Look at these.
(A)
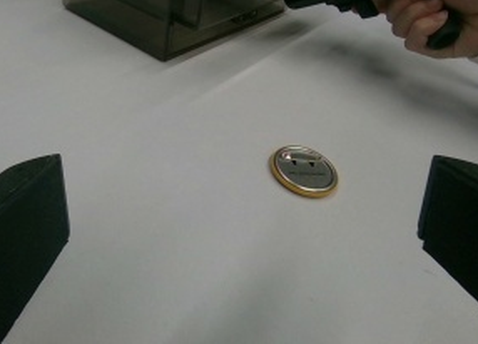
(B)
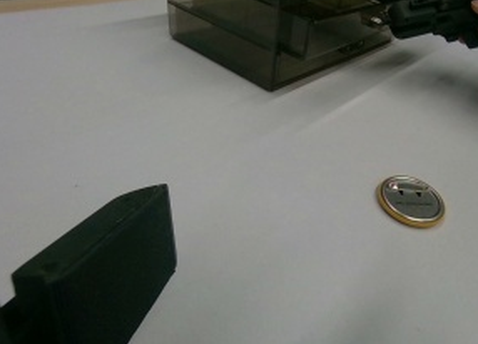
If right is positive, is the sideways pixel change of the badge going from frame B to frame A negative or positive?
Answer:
negative
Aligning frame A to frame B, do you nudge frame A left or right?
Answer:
right
